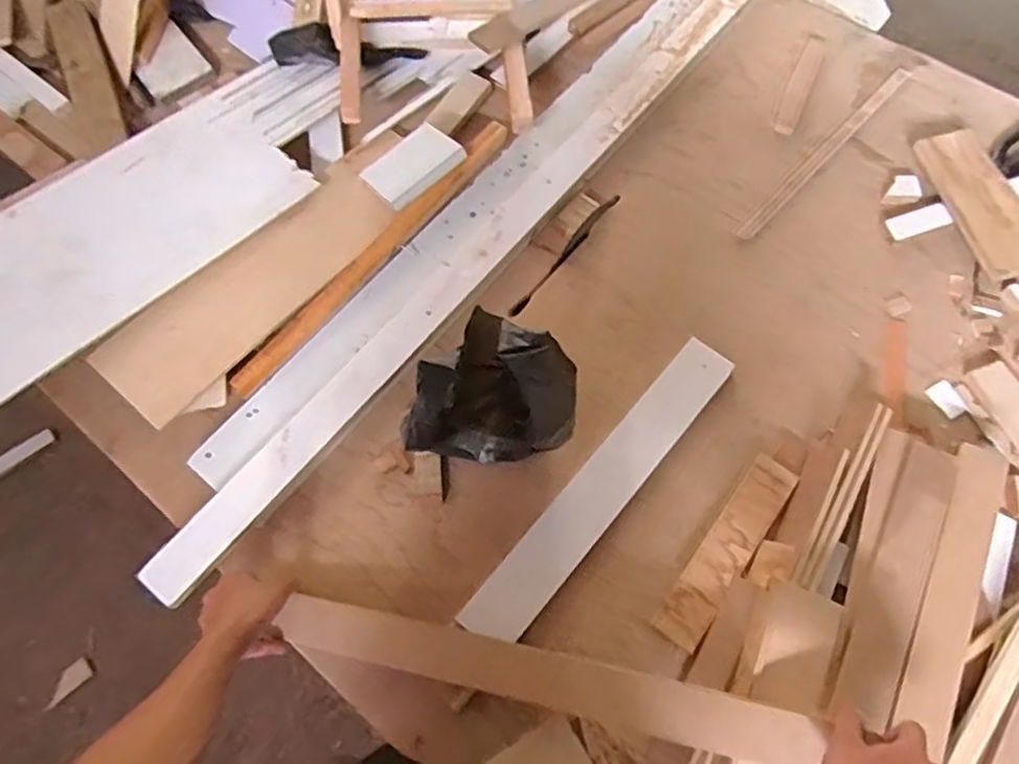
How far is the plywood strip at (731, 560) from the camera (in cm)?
71.7
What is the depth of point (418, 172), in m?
0.888
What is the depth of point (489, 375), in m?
0.626
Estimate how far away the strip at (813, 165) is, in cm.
93.9
